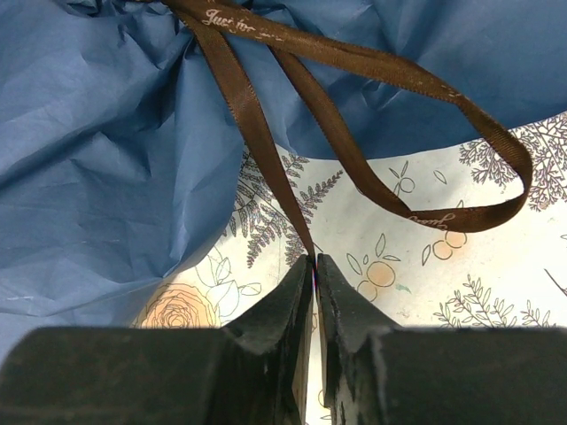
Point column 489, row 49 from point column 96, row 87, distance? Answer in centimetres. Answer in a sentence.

In the real scene, point column 489, row 49 and point column 96, row 87 are separated by 11.4 centimetres, point to point.

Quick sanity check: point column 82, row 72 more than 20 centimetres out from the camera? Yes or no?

no

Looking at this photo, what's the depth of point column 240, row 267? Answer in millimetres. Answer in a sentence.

From the viewpoint of this photo, point column 240, row 267 is 180 millimetres away.

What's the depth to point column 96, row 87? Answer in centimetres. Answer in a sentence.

Point column 96, row 87 is at a depth of 11.9 centimetres.

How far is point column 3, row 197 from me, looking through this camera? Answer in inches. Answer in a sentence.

The estimated depth of point column 3, row 197 from the camera is 4.8 inches.

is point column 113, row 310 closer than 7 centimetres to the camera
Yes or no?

no

